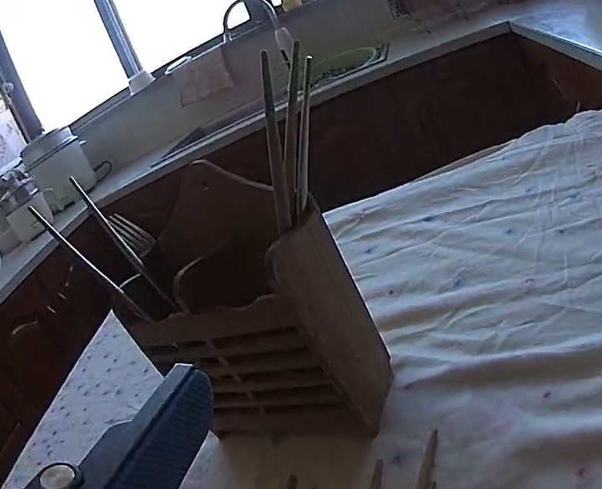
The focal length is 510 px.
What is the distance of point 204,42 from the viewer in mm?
2043

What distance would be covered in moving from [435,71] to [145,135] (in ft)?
4.317

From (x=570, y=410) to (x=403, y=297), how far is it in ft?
0.643

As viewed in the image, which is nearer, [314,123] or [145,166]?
[314,123]

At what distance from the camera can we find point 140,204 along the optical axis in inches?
62.67

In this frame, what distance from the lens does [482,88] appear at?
4.089ft

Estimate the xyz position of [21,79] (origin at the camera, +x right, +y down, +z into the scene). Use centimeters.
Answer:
(-148.6, -80.3, 226.6)

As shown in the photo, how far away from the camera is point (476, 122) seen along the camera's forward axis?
1.295 metres

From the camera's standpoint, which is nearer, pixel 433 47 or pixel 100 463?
pixel 100 463

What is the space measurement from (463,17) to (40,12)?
1970 mm

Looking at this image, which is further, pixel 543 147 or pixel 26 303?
pixel 26 303

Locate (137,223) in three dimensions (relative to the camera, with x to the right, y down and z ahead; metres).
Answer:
(-0.541, -0.064, 1.626)

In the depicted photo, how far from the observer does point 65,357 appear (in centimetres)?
134.6

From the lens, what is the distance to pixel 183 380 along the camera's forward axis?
104 mm

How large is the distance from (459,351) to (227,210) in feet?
0.596

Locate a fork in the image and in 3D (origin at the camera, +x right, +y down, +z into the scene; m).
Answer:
[133,235], at (-0.128, -0.006, 0.374)

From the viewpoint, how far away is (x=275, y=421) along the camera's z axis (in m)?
0.339

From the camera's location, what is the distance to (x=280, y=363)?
0.299m
